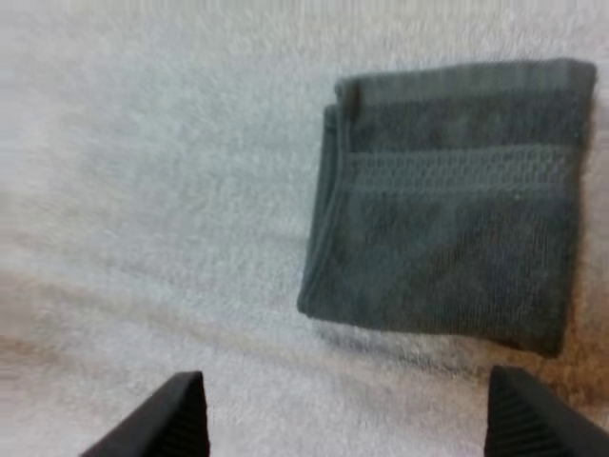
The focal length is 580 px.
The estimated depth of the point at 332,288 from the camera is 30 centimetres.
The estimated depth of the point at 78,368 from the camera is 35 centimetres.
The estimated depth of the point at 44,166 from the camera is 38 centimetres.
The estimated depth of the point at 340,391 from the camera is 30 centimetres.
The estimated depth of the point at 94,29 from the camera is 39 centimetres.
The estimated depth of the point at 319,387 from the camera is 31 centimetres.
